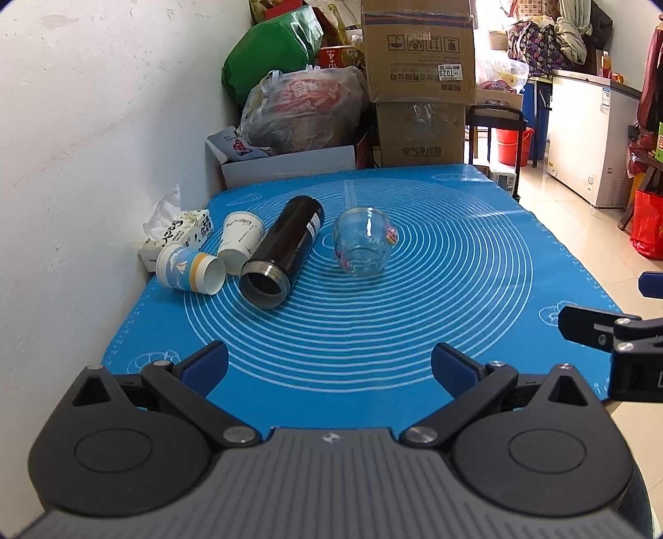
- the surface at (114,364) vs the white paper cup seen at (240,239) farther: the white paper cup seen at (240,239)
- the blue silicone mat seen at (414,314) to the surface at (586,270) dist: 276 mm
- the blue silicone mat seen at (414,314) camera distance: 325 mm
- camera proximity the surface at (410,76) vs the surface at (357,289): the surface at (357,289)
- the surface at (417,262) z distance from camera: 402 mm
